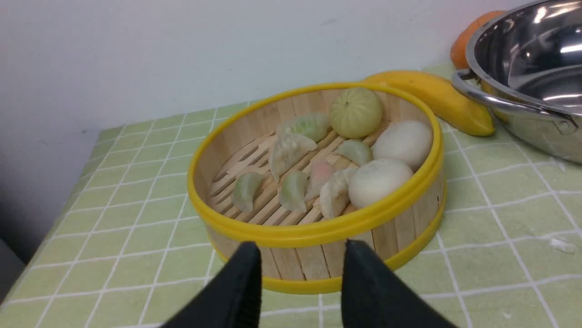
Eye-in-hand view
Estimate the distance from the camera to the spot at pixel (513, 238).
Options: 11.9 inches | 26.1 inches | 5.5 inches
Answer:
11.9 inches
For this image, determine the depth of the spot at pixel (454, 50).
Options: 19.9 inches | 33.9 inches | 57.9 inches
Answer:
19.9 inches
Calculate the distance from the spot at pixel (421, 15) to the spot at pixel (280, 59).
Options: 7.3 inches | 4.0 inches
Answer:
7.3 inches
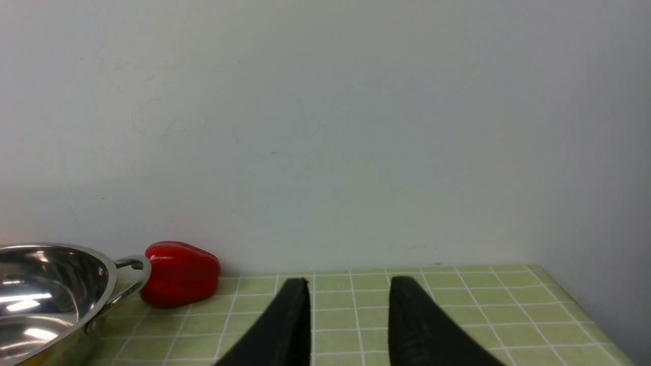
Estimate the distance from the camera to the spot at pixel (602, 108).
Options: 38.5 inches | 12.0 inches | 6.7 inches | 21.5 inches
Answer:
21.5 inches
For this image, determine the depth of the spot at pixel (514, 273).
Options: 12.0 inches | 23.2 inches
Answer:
23.2 inches
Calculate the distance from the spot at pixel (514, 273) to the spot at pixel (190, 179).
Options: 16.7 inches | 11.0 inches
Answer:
16.7 inches
